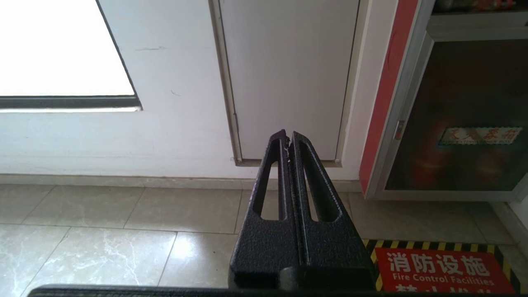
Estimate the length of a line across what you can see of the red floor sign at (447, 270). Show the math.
True span: about 50.7 cm
Endpoints: (379, 269), (502, 271)
Span in the image = sqrt((502 - 379)^2 + (271 - 269)^2) = 123 px
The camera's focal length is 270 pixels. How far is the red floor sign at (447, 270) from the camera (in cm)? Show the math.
Depth = focal length * true span / span in the image = 270 * 50.7 / 123 = 111.3 cm
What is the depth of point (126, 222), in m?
1.458
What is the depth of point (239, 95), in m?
1.230
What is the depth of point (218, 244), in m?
1.329
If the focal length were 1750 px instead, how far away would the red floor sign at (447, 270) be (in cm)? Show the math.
Depth = focal length * true span / span in the image = 1750 * 50.7 / 123 = 721.3 cm
